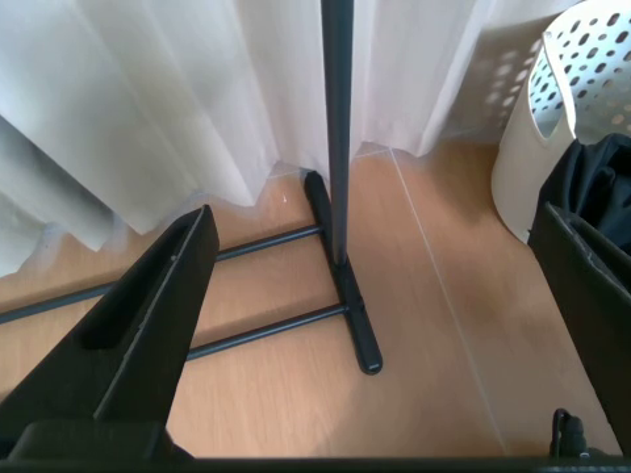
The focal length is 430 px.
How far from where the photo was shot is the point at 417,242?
2.748 feet

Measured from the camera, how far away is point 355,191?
0.89 m

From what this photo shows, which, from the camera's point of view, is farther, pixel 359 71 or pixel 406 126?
pixel 406 126

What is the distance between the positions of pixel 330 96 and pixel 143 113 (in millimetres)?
378

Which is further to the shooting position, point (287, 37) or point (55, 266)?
point (55, 266)

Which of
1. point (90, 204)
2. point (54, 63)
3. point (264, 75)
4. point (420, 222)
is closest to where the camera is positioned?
point (54, 63)

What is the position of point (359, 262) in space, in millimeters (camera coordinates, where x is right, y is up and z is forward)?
(86, -48, 828)

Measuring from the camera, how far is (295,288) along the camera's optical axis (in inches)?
32.07

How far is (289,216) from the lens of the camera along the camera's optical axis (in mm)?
872

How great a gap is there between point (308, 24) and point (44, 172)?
423 millimetres

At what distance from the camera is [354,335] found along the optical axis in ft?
2.48

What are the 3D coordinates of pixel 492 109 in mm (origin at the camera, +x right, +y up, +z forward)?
(352, 253, 835)

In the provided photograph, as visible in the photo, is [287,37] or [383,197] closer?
[287,37]

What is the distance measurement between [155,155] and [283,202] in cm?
26.1

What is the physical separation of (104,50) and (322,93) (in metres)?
0.28

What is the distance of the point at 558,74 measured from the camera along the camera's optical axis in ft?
1.59

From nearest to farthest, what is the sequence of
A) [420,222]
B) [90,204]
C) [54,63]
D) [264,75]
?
[54,63] → [264,75] → [90,204] → [420,222]

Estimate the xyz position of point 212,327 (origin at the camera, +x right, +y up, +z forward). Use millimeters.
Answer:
(-184, -164, 796)

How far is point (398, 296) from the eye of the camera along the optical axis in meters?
0.80

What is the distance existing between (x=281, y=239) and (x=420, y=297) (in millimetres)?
283

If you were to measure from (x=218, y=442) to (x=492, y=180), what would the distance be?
70.7cm

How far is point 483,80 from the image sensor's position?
77.1 cm

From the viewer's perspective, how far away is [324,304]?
800mm
